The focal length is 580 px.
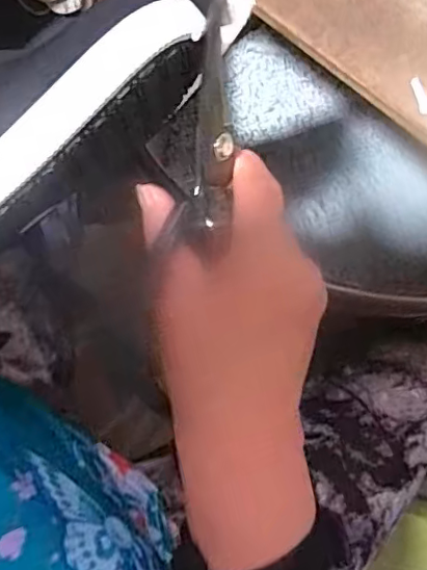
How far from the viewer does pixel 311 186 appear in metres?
0.812

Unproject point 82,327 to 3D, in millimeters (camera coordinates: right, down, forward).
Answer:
(-106, 29, 530)

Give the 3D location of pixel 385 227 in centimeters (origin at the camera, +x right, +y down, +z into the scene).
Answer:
(25.2, -8.4, 83.1)

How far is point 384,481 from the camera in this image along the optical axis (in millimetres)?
458

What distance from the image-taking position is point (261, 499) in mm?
256

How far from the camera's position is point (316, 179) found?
821 mm

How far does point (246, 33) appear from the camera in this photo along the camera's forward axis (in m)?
0.890

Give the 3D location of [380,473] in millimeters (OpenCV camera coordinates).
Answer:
(126, 135, 457)

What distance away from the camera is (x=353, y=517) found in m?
0.447

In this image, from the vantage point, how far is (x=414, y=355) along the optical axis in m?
0.515

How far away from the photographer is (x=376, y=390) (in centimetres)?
49.3

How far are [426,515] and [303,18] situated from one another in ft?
2.211

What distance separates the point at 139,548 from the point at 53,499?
43 mm

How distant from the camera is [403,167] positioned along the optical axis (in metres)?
0.844
